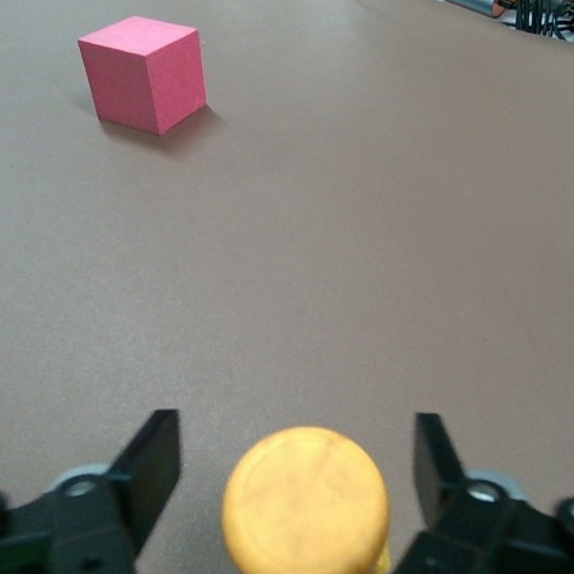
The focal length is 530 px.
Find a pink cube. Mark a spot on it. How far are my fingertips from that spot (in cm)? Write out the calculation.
Where the fingertips would meet: pixel (296, 453), depth ≈ 16.4 cm
Pink cube: pixel (143, 64), depth ≈ 34.5 cm
Ahead = object depth - fingertip depth = 34.5 - 16.4 = 18.1 cm
Right of the fingertips ≈ -11.3 cm
Down from the fingertips ≈ -18.7 cm
Straight-line distance = √(ahead² + right² + down²) = √(18.1² + (-11.3)² + (-18.7)²) = 28.4 cm
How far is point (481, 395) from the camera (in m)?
0.23
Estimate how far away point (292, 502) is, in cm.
11.5
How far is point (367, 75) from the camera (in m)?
0.47
